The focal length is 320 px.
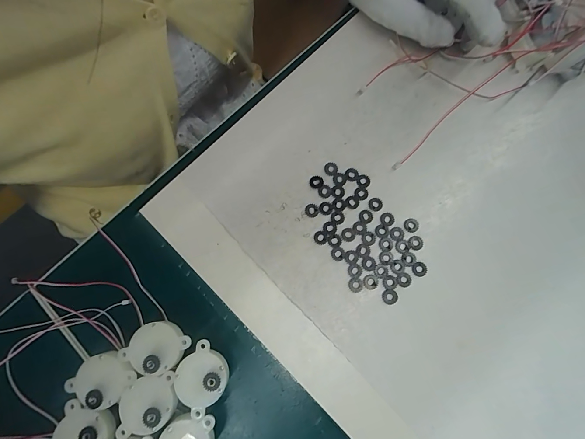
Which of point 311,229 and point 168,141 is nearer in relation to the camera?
point 311,229

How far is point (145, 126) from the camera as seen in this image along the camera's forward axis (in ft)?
0.82

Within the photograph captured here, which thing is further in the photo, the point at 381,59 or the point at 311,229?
the point at 381,59

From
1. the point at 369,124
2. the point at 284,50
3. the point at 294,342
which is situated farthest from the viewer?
the point at 284,50

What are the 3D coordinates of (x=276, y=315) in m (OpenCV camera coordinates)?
(-0.012, 0.069, 0.228)

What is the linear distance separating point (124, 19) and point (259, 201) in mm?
145

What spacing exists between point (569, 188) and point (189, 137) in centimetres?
33.3

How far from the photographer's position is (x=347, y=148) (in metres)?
0.25

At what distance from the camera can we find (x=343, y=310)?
0.23 metres

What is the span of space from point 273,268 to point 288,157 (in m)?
0.09

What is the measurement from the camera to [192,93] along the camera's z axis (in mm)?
274

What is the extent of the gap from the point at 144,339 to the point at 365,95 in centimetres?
24.1

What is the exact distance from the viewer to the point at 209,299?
0.23m

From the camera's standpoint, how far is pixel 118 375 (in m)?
0.20

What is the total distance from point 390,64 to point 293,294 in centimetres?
20.3

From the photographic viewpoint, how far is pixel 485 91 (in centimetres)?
25.5

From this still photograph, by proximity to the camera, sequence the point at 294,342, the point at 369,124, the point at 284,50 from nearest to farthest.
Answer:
the point at 294,342
the point at 369,124
the point at 284,50

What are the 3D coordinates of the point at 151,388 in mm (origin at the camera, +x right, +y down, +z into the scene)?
(-88, 106, 198)

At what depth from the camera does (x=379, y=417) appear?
214 mm

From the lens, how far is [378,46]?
0.27m

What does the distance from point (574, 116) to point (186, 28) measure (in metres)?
0.30

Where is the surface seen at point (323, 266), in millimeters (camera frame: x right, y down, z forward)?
(23, 35, 235)
